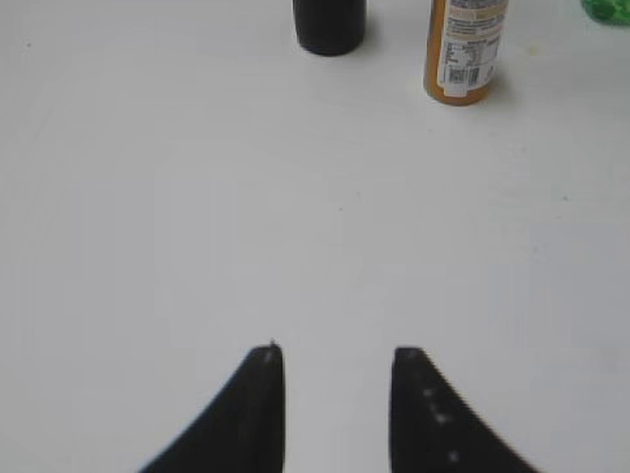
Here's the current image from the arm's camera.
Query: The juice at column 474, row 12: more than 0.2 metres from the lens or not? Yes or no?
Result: Yes
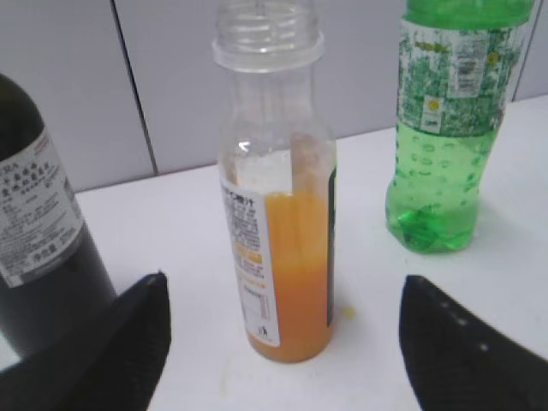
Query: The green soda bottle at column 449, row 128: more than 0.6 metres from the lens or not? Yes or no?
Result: No
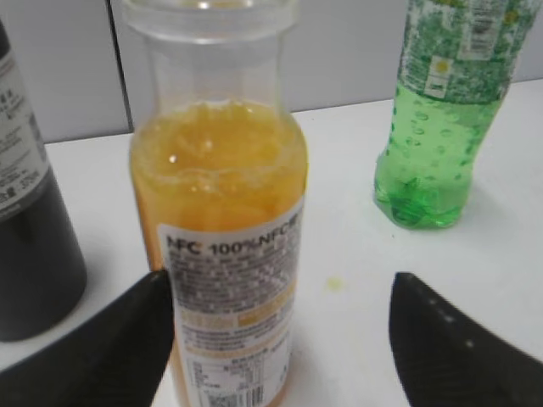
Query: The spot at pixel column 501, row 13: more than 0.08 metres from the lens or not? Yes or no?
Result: Yes
